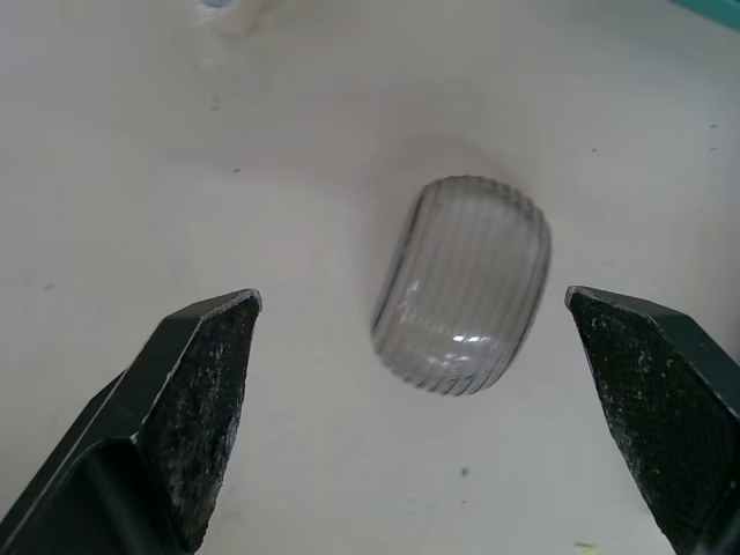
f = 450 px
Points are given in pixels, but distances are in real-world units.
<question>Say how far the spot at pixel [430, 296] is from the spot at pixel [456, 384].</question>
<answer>distance from the spot at pixel [430, 296] to the spot at pixel [456, 384] is roughly 2.7 centimeters</answer>
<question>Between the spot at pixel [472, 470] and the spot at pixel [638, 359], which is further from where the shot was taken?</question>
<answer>Of the pair the spot at pixel [638, 359] and the spot at pixel [472, 470], the one farther out is the spot at pixel [472, 470].</answer>
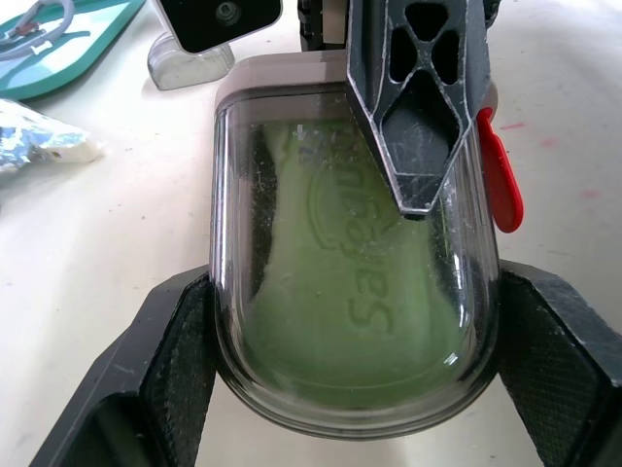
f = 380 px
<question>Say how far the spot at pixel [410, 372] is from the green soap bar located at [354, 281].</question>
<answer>distance from the spot at pixel [410, 372] to the green soap bar located at [354, 281] is roughly 2.1 centimeters</answer>
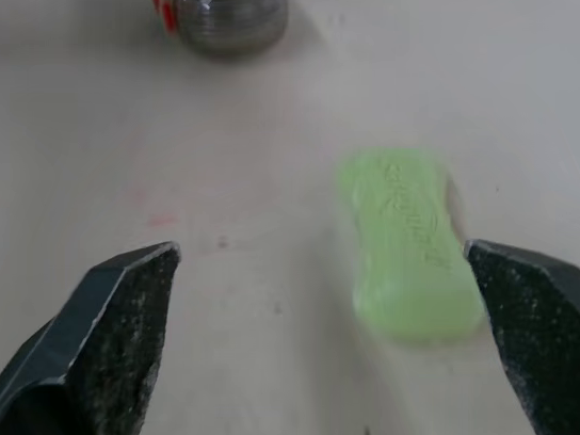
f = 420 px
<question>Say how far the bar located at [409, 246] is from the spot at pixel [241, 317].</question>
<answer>distance from the bar located at [409, 246] to the spot at pixel [241, 317] is roughly 6.8 centimeters</answer>
